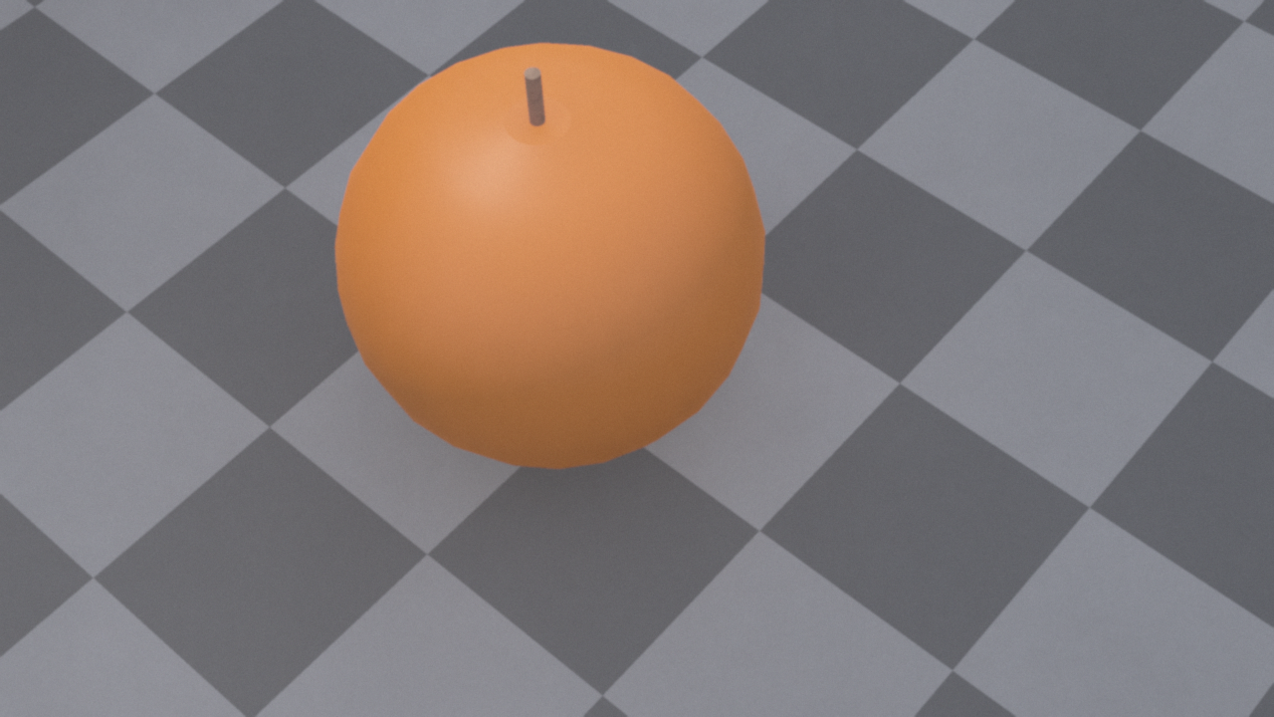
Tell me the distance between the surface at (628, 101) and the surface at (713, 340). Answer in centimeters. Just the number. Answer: 3.9
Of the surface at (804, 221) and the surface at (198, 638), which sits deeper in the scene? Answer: surface at (804, 221)
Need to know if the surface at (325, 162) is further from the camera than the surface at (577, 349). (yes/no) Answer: Yes
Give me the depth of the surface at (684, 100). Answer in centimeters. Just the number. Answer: 28.8
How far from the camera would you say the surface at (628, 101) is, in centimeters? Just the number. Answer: 27.9
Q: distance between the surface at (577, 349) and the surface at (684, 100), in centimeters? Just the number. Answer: 4.7
